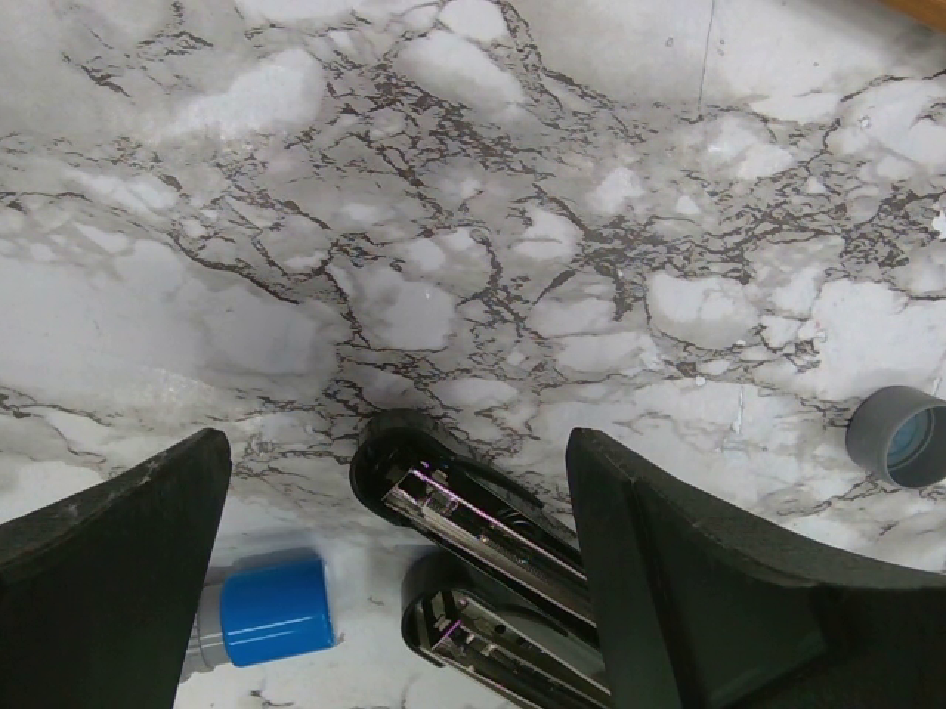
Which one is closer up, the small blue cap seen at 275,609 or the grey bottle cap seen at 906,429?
the small blue cap
